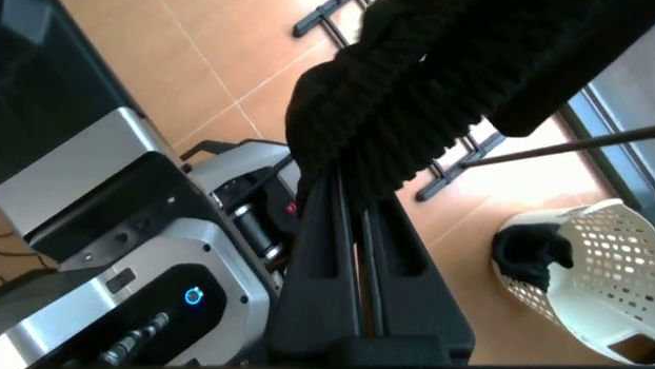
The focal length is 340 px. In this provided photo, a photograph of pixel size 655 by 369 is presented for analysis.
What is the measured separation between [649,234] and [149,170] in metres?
1.301

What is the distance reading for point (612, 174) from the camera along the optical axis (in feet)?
4.242

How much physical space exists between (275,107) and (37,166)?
0.993 m

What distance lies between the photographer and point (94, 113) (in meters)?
0.295

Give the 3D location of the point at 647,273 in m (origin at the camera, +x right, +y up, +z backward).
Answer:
(0.972, -0.271, -1.036)

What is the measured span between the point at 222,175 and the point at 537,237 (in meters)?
0.899

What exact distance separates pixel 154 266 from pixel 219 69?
42.48 inches

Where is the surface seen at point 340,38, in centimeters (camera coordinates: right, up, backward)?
(4.8, 53.3, -124.3)

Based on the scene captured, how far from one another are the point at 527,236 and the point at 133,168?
3.305 ft

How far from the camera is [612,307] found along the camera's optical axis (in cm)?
108.4

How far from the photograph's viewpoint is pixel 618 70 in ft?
3.732

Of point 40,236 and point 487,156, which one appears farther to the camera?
point 487,156

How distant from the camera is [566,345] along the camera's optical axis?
130.3 cm

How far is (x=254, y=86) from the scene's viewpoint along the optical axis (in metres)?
1.238

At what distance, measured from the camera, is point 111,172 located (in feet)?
0.970

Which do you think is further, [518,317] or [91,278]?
[518,317]

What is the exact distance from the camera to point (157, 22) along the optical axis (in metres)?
1.218

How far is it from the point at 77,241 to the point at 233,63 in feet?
3.483

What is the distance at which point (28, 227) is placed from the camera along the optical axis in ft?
0.942

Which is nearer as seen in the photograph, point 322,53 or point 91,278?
point 91,278

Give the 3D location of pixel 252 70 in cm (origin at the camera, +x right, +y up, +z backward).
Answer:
(-27.6, 41.8, -123.9)
